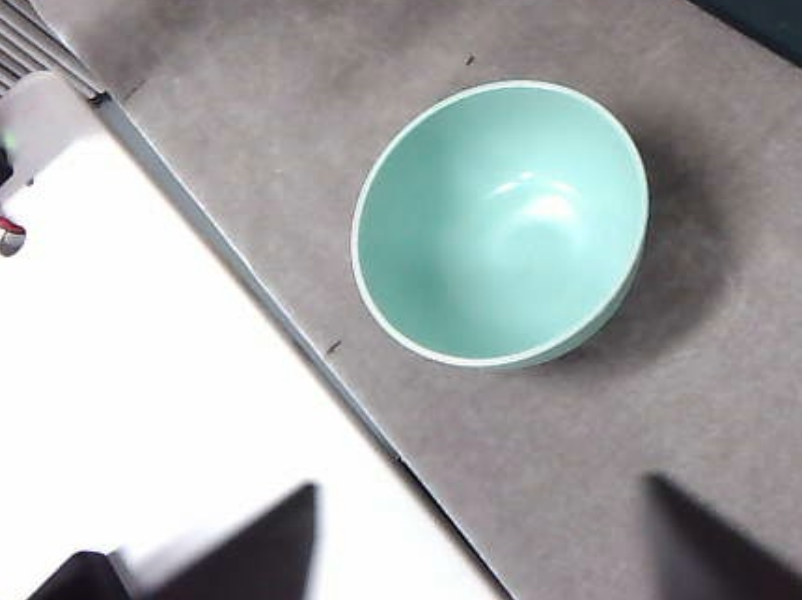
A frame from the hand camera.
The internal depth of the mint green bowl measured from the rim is 2 in.
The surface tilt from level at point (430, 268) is 56 deg.
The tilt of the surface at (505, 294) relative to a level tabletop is 10 deg.
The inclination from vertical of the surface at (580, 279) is 74 deg.
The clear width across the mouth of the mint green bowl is 4 in.
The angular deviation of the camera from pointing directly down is 32 deg.
